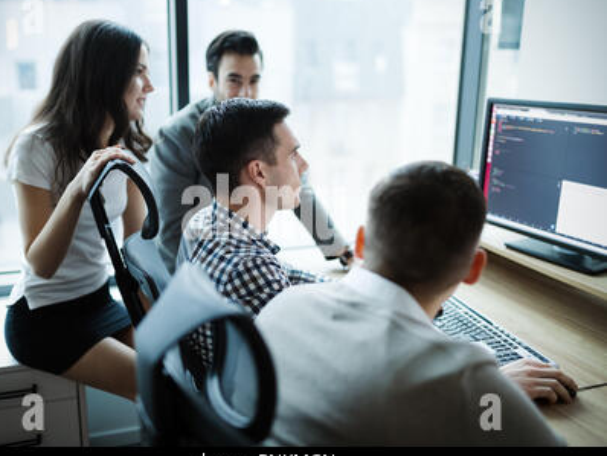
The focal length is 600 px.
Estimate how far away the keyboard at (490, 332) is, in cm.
143.5
